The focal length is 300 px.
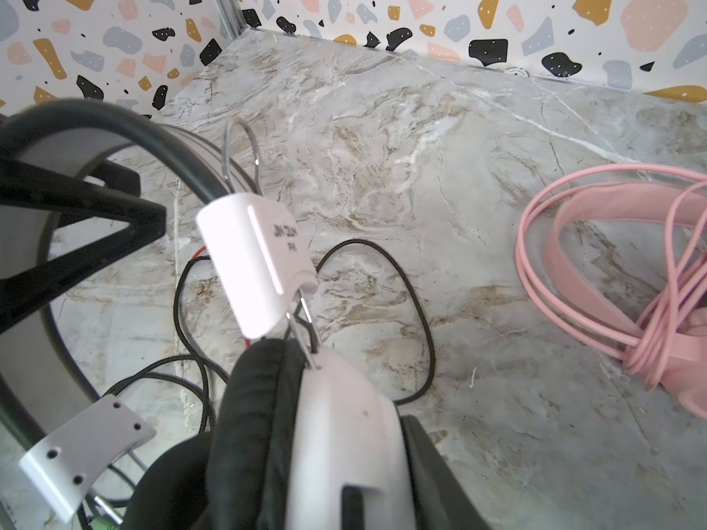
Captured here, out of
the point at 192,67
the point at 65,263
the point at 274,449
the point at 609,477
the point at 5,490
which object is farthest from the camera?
the point at 192,67

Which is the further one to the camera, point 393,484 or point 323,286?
point 323,286

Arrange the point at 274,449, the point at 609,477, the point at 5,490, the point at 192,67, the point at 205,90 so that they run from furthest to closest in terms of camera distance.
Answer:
the point at 192,67
the point at 205,90
the point at 5,490
the point at 609,477
the point at 274,449

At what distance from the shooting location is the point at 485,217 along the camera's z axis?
0.332 metres

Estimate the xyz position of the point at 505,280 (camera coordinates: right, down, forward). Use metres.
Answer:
(0.147, 0.014, 0.298)

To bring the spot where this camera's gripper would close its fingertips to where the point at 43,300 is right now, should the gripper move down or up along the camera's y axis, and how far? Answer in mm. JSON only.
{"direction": "up", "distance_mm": 35}

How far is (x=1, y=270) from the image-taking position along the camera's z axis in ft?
0.373

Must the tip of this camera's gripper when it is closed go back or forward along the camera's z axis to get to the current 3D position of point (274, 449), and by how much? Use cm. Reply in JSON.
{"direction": "back", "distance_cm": 3.3}

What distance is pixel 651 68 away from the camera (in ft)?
1.279

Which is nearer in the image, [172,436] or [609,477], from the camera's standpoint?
[609,477]

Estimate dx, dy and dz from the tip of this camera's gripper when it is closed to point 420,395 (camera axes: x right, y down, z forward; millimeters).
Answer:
(63, 55, 165)

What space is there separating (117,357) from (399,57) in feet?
1.836

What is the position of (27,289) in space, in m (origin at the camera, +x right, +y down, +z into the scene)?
(-0.135, 0.009, 0.117)

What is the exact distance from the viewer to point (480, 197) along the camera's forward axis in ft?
1.134

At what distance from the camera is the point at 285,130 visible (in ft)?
1.463

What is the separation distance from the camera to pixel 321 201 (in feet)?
1.226

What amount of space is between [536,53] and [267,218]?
52.6 centimetres

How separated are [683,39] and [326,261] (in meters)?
0.474

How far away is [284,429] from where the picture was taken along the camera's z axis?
0.066 m

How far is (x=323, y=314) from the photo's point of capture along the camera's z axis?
30.5 cm

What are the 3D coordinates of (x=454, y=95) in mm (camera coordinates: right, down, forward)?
(143, -227, 430)

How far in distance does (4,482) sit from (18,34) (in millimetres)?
539

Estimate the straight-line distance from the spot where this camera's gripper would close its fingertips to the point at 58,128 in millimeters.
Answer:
136

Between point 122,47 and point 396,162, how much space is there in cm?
53.1

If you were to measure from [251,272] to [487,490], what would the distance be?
9.75 inches

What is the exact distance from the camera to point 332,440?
6.9 centimetres

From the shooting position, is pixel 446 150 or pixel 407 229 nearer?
pixel 407 229
